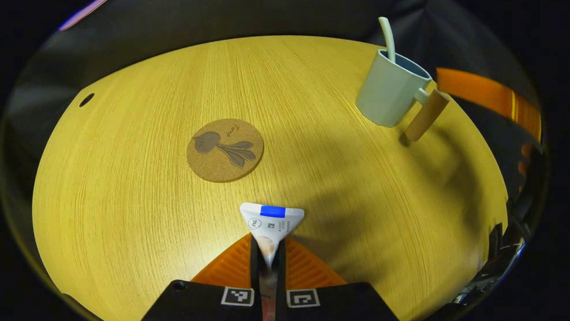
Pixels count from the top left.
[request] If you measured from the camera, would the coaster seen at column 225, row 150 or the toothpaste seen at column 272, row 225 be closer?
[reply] the toothpaste
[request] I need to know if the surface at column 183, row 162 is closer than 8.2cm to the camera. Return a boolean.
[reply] false
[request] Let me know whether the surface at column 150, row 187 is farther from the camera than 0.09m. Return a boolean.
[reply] true
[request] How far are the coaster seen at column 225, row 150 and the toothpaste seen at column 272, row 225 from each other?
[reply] 10.2cm
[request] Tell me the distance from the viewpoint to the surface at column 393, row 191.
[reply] 17.7cm
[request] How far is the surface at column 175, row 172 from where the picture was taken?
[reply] 16.9cm
